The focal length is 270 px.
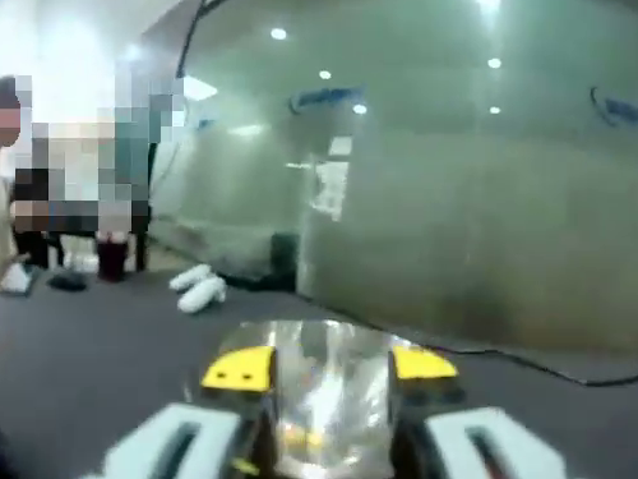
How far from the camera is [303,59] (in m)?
0.723

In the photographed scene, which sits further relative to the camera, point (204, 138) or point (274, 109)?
point (204, 138)

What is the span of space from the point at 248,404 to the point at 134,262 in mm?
942

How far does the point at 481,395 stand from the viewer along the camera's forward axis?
25.8 cm

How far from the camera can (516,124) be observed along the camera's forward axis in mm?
404

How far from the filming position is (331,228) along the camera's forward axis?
672 mm

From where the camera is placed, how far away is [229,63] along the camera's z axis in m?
0.966

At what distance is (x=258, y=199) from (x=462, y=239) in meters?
0.597

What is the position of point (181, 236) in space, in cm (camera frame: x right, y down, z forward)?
(-62.2, -0.6, 110.5)

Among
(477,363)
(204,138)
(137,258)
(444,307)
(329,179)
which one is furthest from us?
(204,138)

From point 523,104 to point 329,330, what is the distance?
22.57 inches

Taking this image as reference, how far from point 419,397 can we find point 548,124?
0.595m

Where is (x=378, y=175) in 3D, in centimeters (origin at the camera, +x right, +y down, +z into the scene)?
(13.6, -14.6, 59.3)

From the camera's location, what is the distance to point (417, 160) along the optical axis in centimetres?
53.7

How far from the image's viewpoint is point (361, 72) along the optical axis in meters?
0.607

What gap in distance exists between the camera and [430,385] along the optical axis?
7.3 centimetres

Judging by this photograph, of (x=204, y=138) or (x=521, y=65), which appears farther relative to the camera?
(x=204, y=138)

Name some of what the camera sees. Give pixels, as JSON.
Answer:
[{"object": "stainless steel bowl", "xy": [318, 392]}]
